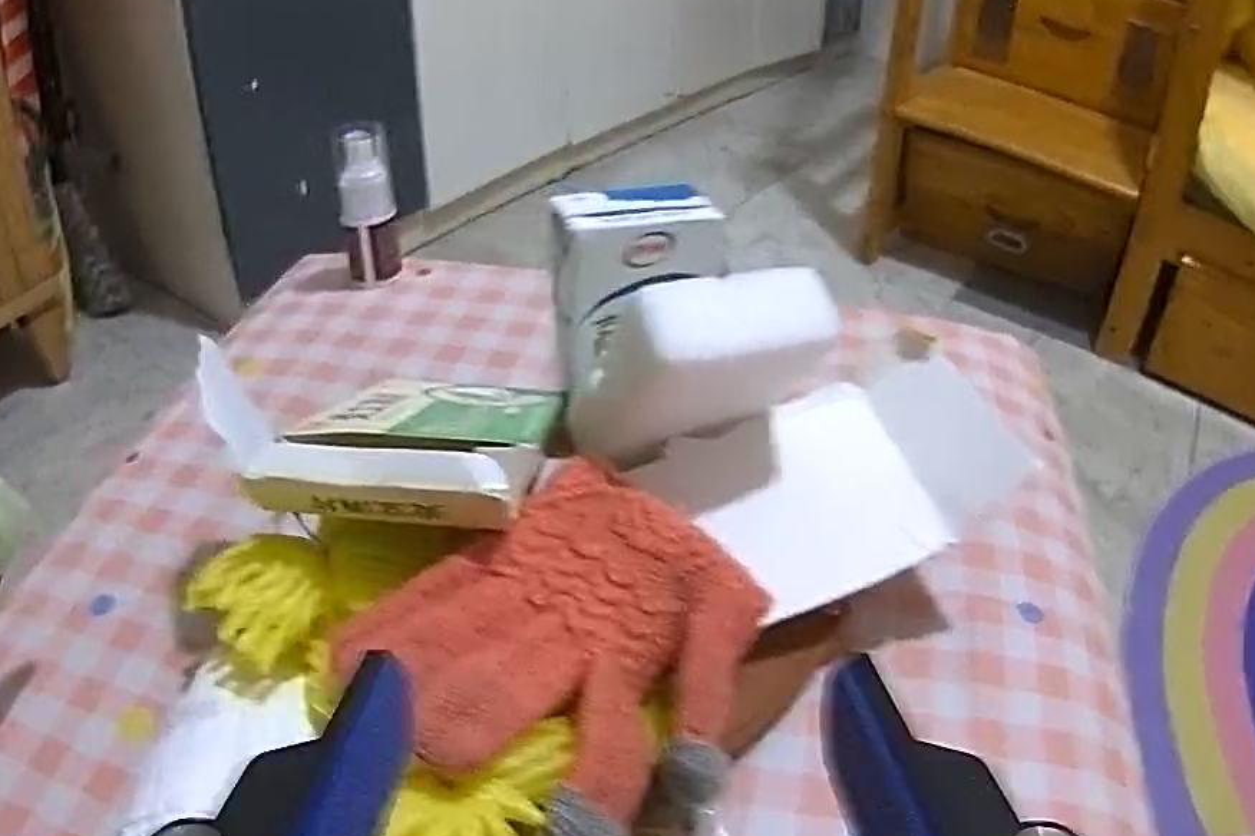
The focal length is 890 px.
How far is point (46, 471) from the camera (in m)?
1.02
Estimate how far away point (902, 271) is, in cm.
143.6
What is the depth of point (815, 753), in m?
0.28
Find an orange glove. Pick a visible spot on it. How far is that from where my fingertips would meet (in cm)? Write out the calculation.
Where the fingertips would meet: pixel (627, 699), depth: about 12.9 cm
Orange glove: pixel (604, 590), depth: about 25.6 cm
Ahead = object depth - fingertip depth = 25.6 - 12.9 = 12.7 cm
Right of the fingertips: about -0.6 cm
Down from the fingertips: about 0.3 cm
Distance = sqrt(ahead^2 + right^2 + down^2) = sqrt(12.7^2 + (-0.6)^2 + 0.3^2) = 12.7 cm
